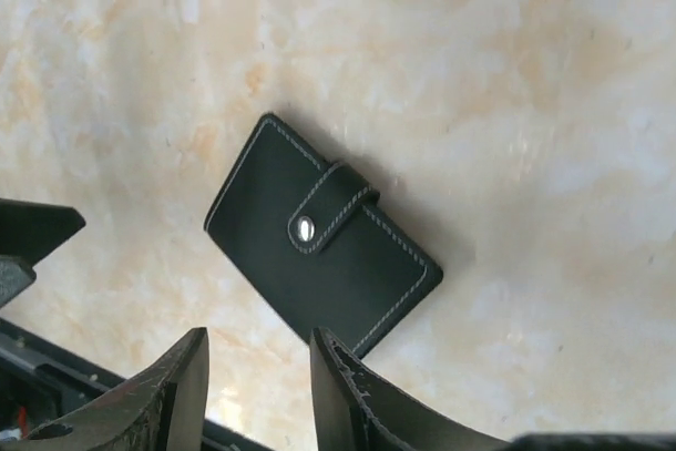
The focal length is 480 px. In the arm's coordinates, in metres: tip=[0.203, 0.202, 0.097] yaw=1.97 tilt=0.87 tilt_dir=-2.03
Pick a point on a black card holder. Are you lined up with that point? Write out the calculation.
Black card holder: pixel (335, 266)
Where the gripper would land, going straight down: (360, 286)
Offset right in the image ≈ -0.013 m
Offset up in the image ≈ 0.007 m
Image right, in the arm's axes = (cos(yaw), sin(yaw)) = (cos(1.97), sin(1.97)) = (-0.389, 0.921)
Image up, in the arm's axes = (-sin(yaw), cos(yaw)) = (-0.921, -0.389)
Move = offset right × image right + offset up × image up = -0.013 × (-0.389, 0.921) + 0.007 × (-0.921, -0.389) = (-0.001, -0.015) m
Goal = tip + move = (0.203, 0.202) + (-0.001, -0.015) = (0.202, 0.187) m
Distance to move = √((-0.001)² + (-0.015)²) = 0.015 m
Lined up (within 0.02 m)? 0.015 < 0.02, so yes
